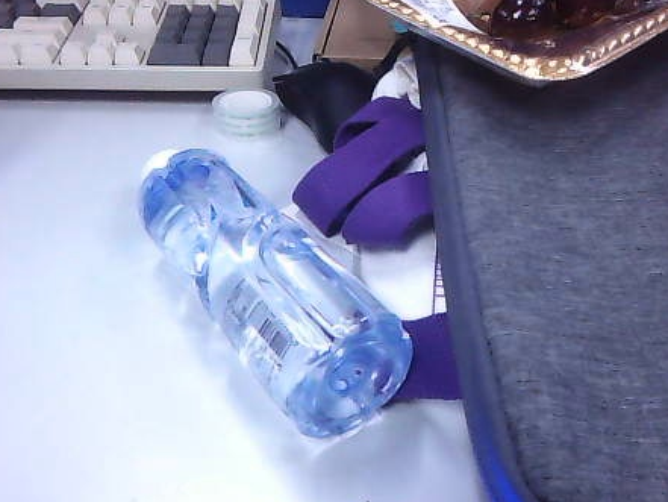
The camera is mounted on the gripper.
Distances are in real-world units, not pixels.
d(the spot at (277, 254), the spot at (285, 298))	1.9 centimetres
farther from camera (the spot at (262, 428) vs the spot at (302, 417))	the spot at (262, 428)
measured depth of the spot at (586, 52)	29.7 centimetres
